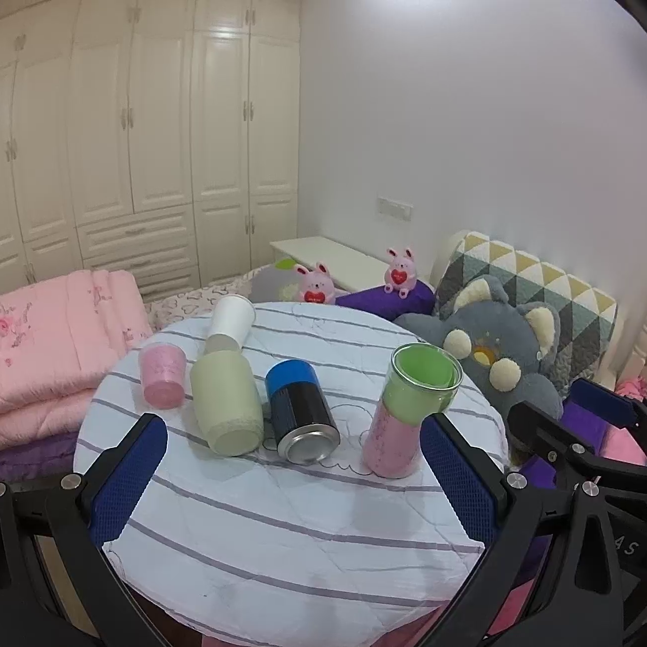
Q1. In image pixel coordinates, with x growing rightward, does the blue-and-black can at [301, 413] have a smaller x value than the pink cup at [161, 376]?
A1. no

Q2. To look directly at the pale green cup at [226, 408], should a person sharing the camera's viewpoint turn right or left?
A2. left

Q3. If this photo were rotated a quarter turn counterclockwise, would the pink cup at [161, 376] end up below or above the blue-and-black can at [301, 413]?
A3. below

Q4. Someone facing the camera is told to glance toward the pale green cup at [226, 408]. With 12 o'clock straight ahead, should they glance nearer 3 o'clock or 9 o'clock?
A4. 3 o'clock

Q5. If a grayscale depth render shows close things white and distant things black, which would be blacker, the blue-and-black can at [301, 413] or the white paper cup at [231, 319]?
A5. the white paper cup

